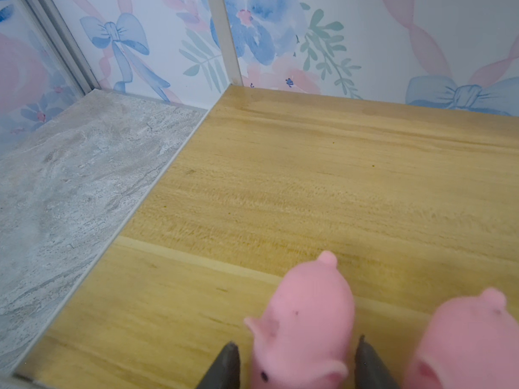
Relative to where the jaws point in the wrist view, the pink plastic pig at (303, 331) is 14 millimetres up.
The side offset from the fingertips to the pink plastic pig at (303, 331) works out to 3 millimetres right.
